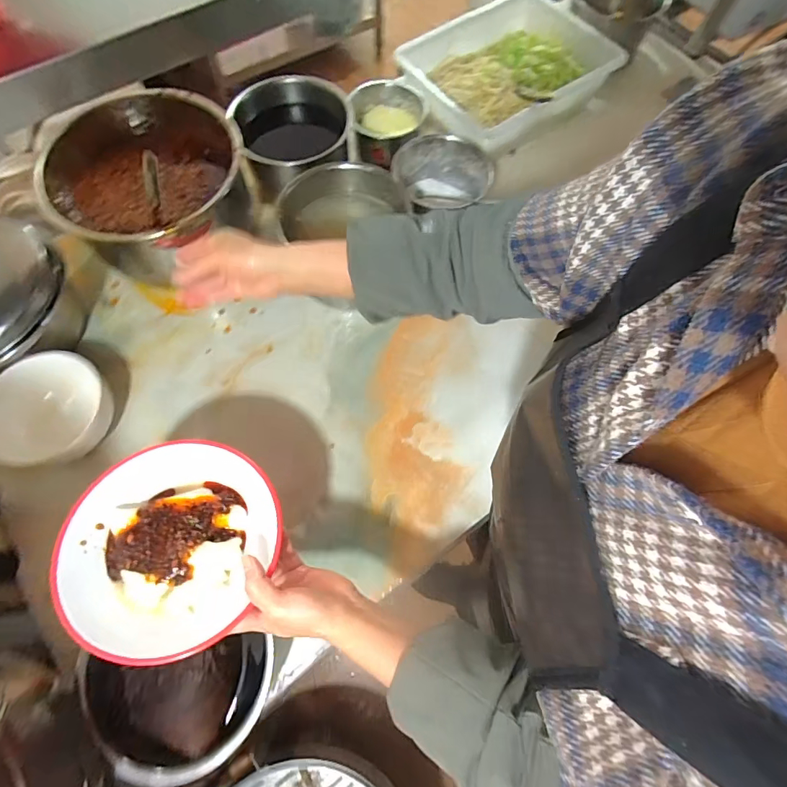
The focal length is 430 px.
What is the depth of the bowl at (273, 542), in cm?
42.9
